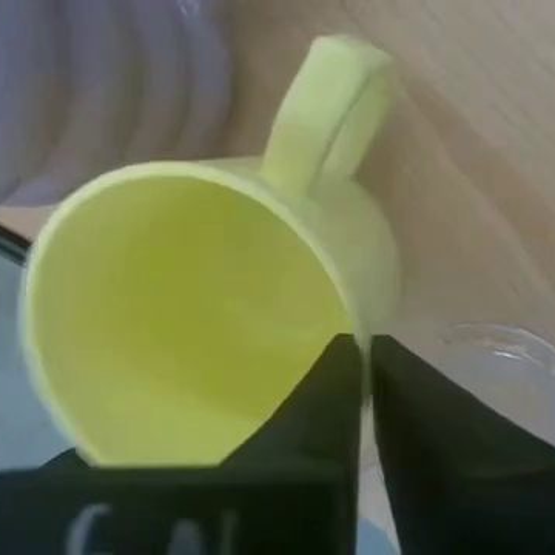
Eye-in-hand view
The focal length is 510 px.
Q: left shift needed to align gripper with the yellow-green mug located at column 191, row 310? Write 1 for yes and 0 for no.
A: 1
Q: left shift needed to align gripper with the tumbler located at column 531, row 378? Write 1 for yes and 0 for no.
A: 0
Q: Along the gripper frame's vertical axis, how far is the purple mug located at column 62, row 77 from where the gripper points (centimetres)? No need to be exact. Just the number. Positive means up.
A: 6
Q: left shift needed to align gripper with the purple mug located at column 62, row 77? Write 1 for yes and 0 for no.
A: 1
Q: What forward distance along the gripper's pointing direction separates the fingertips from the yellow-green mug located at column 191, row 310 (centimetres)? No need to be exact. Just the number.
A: 4
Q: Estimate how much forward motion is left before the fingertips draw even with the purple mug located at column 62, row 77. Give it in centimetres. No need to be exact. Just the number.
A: 2
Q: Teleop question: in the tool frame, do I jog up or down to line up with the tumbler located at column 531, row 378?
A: down
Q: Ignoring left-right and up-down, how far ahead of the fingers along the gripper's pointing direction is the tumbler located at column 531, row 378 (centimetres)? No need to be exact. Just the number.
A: 6
